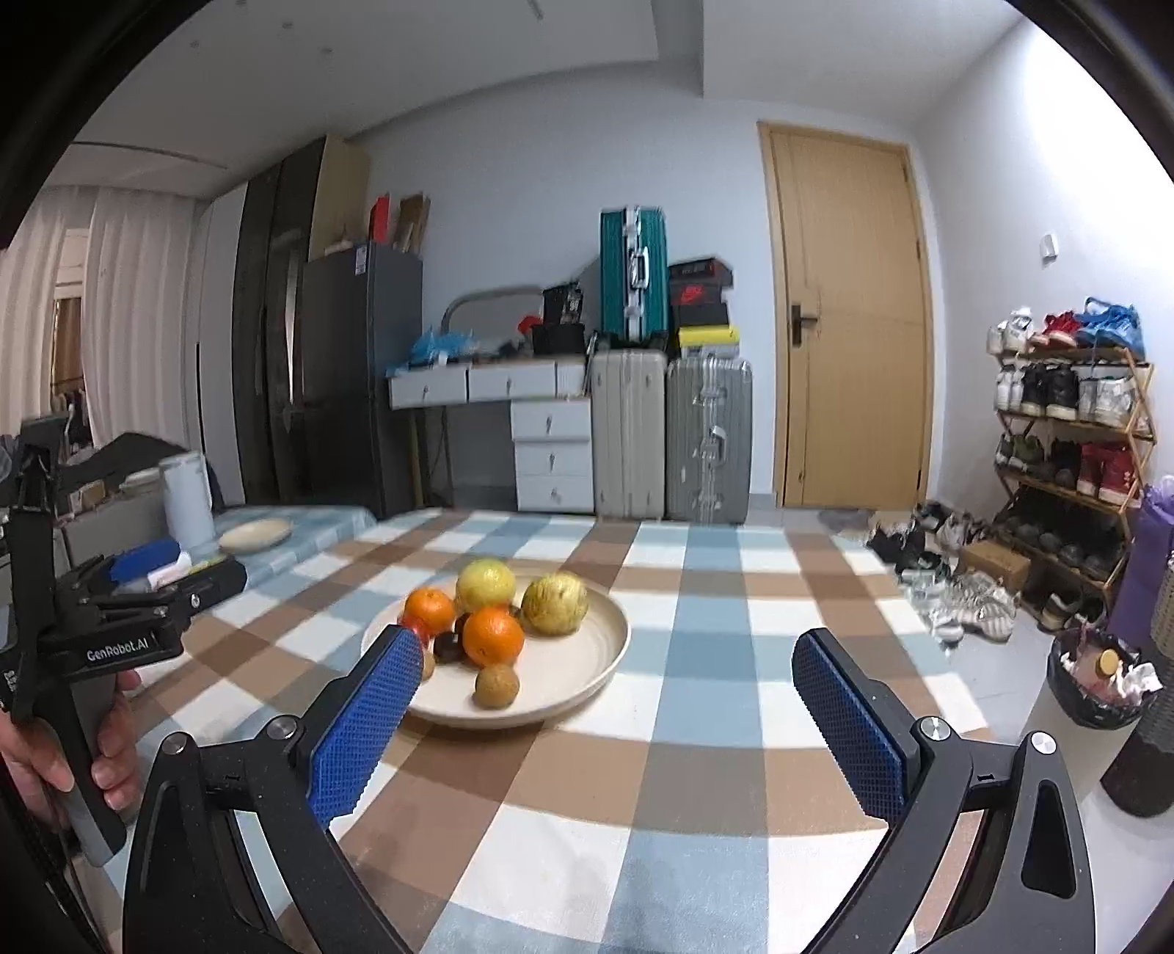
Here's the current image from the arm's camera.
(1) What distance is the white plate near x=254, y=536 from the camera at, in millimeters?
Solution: 789 mm
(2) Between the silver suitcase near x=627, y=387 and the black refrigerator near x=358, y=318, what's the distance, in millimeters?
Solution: 1382 mm
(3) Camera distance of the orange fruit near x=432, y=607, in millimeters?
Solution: 332 mm
